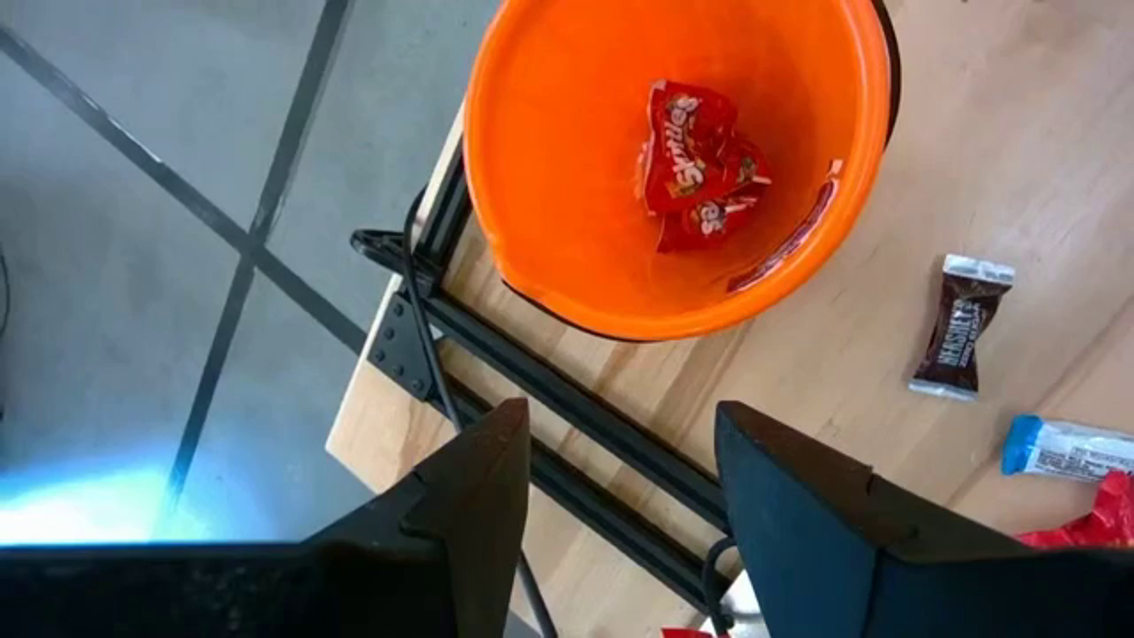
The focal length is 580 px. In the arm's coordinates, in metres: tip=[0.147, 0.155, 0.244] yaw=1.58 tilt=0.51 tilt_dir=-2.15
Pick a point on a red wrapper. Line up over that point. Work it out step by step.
Red wrapper: pixel (1104, 529)
Where the gripper would land: (771, 328)
Error right in the image ≈ 0.156 m
Error up in the image ≈ -0.092 m
Image right, in the arm's axes = (cos(yaw), sin(yaw)) = (cos(1.58), sin(1.58)) = (-0.009, 1.000)
Image up, in the arm's axes = (-sin(yaw), cos(yaw)) = (-1.000, -0.009)
Move = error right × image right + error up × image up = 0.156 × (-0.009, 1.000) + (-0.092) × (-1.000, -0.009) = (0.091, 0.157) m
Goal = tip + move = (0.147, 0.155) + (0.091, 0.157) = (0.238, 0.312) m
Length of the move = √(0.091² + 0.157²) = 0.181 m
Lined up to begin with (within 0.02 m)? 0.181 ≥ 0.02, so no
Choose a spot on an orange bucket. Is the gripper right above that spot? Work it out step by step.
Orange bucket: pixel (798, 55)
Where the gripper would land: (771, 328)
Error right in the image ≈ 0.018 m
Error up in the image ≈ 0.123 m
Image right, in the arm's axes = (cos(yaw), sin(yaw)) = (cos(1.58), sin(1.58)) = (-0.009, 1.000)
Image up, in the arm's axes = (-sin(yaw), cos(yaw)) = (-1.000, -0.009)
Move = error right × image right + error up × image up = 0.018 × (-0.009, 1.000) + 0.123 × (-1.000, -0.009) = (-0.123, 0.017) m
Goal = tip + move = (0.147, 0.155) + (-0.123, 0.017) = (0.024, 0.172) m
Length of the move = √((-0.123)² + 0.017²) = 0.124 m
Lined up (within 0.02 m)? 0.124 ≥ 0.02, so no
